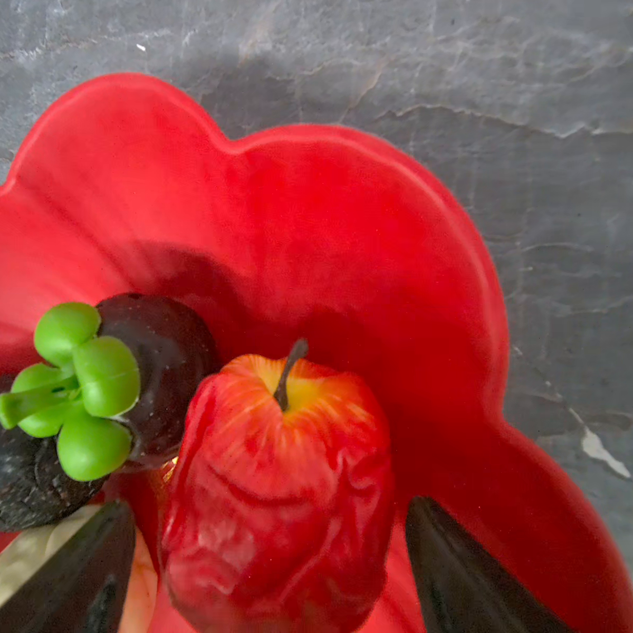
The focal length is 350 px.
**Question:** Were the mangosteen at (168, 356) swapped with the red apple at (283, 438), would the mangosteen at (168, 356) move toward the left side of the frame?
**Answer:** no

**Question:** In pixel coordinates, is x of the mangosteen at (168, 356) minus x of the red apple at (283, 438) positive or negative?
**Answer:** negative

